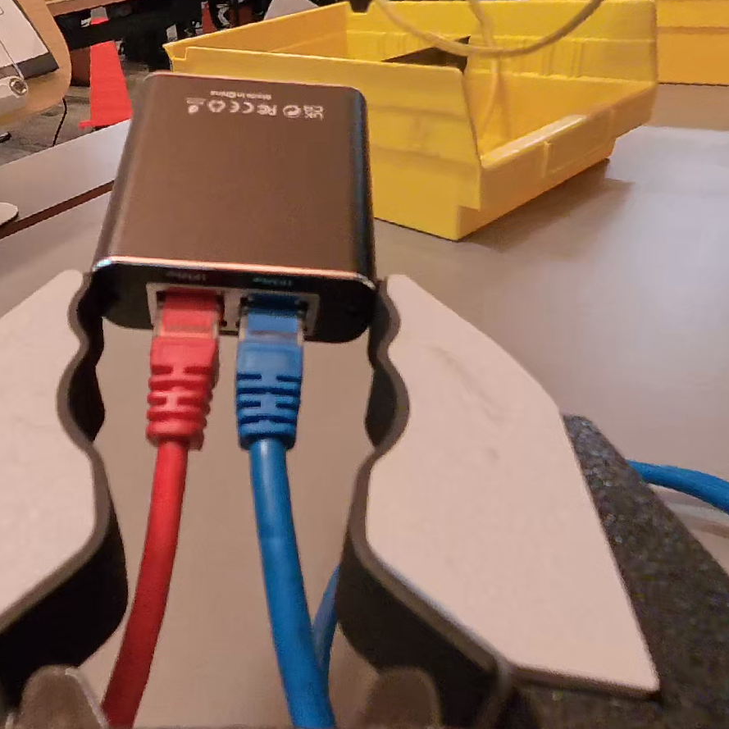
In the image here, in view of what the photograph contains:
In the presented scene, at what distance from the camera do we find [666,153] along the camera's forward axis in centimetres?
52.9

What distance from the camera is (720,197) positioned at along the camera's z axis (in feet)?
1.507

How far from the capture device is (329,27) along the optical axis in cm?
61.2

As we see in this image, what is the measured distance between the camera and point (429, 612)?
6.9cm

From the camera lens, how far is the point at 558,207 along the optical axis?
17.90 inches

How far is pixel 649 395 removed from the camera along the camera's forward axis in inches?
11.52

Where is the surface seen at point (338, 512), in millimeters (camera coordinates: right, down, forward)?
(-12, 52, 237)

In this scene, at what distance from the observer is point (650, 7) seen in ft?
1.549

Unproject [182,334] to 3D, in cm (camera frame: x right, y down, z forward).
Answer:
(-3.3, -0.6, 11.4)

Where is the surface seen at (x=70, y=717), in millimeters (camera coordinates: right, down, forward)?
(-26, 30, 54)

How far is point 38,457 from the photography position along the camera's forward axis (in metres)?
0.076

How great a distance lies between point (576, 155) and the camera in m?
0.447
